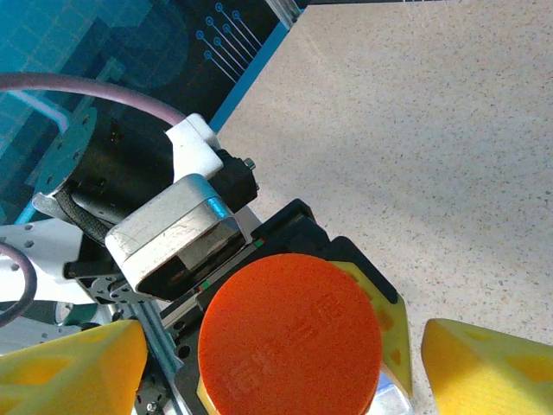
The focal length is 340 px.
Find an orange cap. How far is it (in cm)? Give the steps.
Pixel: (290, 345)
Endpoints: (200, 334), (379, 334)
Span in the image = 379 - 200 = 179 px
Real span: about 4.8 cm
Distance from the camera = focal length * real span / span in the image = 340 * 4.8 / 179 = 9.1 cm
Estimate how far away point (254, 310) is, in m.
0.09
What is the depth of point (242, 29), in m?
0.78
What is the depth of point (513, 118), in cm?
39.4
